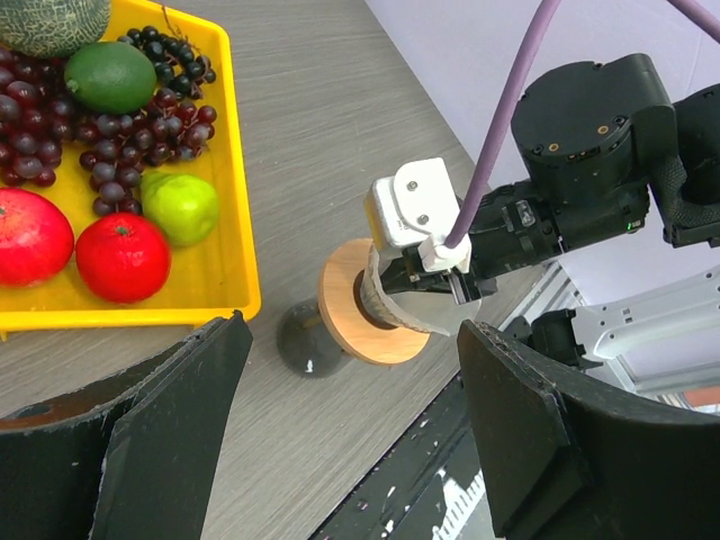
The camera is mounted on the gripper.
**Who's closer to the camera, the spot at pixel column 444, row 425 or the spot at pixel column 503, row 279?**
The spot at pixel column 444, row 425

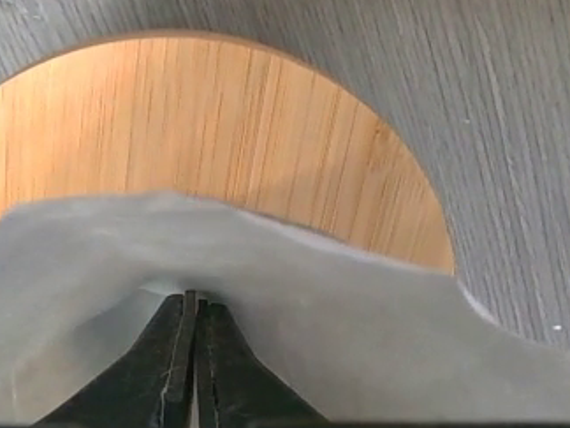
**Who's closer to the camera, the spot at pixel column 255, row 57 or the spot at pixel column 438, row 64?**
The spot at pixel column 255, row 57

